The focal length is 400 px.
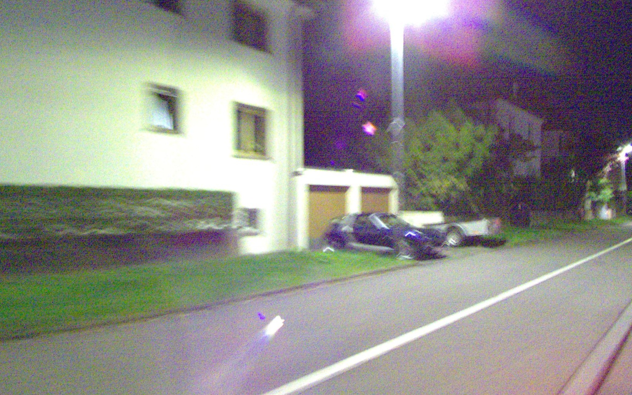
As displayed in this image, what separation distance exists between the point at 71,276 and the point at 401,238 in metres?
7.02

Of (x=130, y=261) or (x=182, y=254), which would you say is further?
(x=182, y=254)

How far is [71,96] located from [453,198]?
12745mm

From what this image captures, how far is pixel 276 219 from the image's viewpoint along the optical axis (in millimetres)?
11755

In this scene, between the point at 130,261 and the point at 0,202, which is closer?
the point at 0,202

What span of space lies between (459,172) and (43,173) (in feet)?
43.1

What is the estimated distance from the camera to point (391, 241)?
10.3 metres

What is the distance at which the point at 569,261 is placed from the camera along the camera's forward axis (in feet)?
32.7

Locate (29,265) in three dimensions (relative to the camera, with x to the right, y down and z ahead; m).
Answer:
(-4.41, 1.01, 6.13)

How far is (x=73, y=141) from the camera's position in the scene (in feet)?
26.3

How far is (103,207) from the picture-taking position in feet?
22.8

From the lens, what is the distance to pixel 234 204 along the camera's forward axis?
884 centimetres

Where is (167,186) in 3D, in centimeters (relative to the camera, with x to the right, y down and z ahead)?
(-345, -24, 936)

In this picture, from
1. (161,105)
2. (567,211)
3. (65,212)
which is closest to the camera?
(65,212)

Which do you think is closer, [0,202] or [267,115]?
[0,202]

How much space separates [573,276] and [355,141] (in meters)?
12.2

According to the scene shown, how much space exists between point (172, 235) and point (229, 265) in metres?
1.42

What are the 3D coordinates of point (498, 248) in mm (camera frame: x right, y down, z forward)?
(5488, 1476, 12215)

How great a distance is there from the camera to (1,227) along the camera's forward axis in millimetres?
6004

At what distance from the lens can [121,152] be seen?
864cm

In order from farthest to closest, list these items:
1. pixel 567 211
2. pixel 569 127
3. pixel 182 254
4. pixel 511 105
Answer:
1. pixel 569 127
2. pixel 567 211
3. pixel 511 105
4. pixel 182 254

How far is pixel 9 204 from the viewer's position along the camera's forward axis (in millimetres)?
6066

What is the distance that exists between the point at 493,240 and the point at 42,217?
13.0 m
